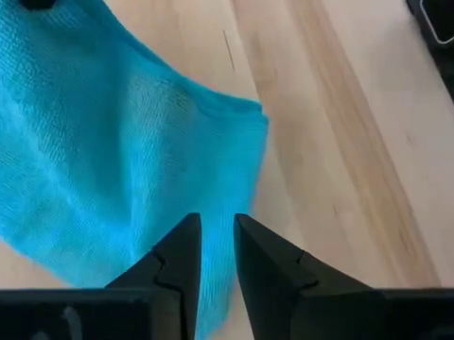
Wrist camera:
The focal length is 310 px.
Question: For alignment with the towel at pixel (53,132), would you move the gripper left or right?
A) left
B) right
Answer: A

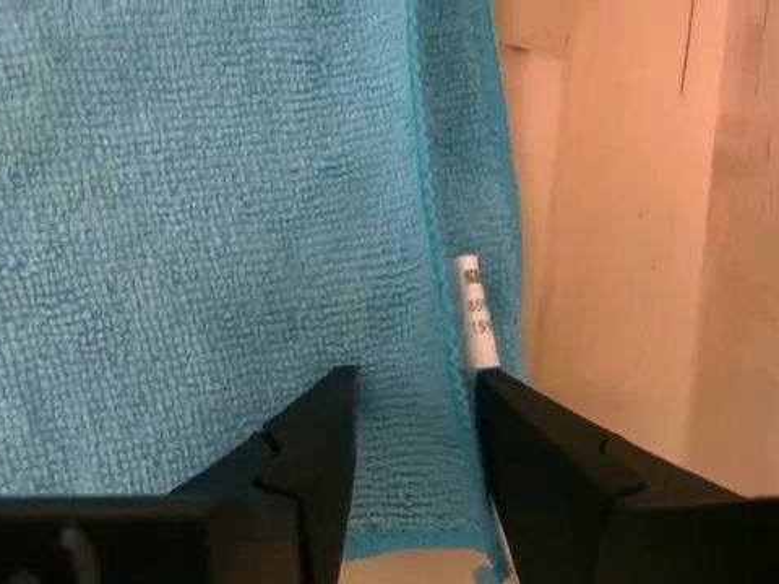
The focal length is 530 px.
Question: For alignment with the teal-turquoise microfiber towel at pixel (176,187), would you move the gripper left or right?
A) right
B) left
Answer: B

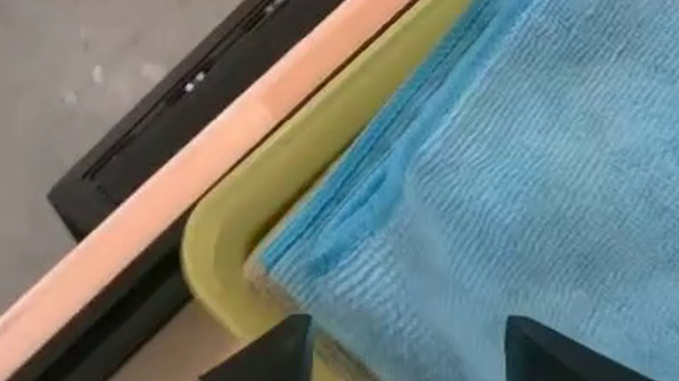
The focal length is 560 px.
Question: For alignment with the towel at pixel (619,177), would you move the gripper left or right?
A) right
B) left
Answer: A

